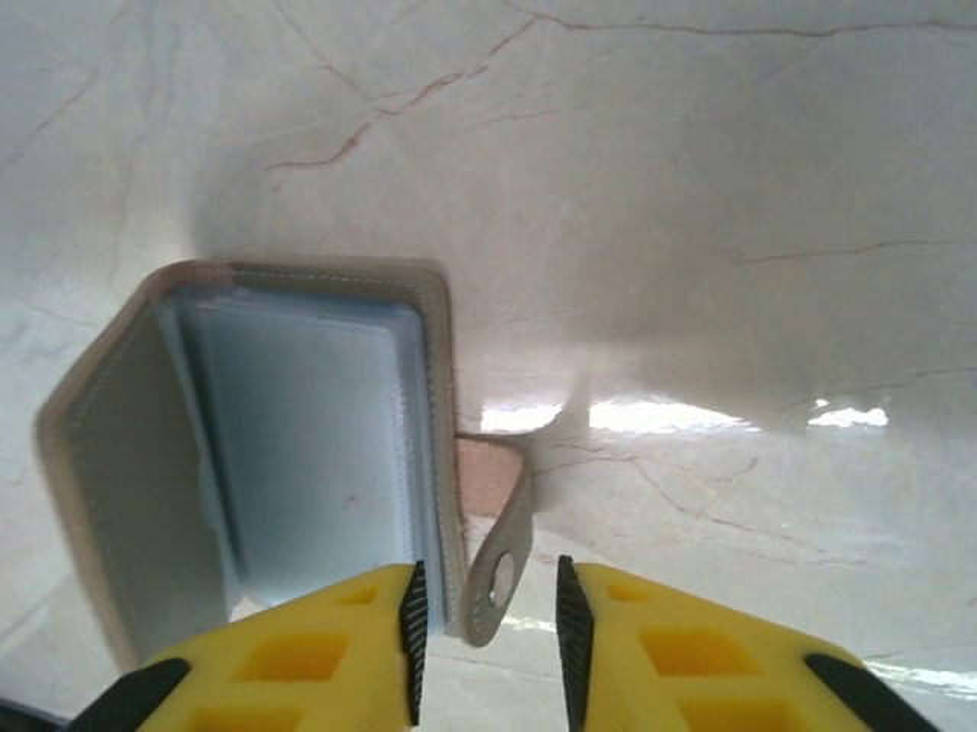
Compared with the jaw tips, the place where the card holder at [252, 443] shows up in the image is higher.
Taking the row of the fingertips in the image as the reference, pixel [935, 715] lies below it.
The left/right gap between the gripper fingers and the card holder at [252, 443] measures 5.9 cm left.
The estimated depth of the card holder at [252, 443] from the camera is 15.0 cm.
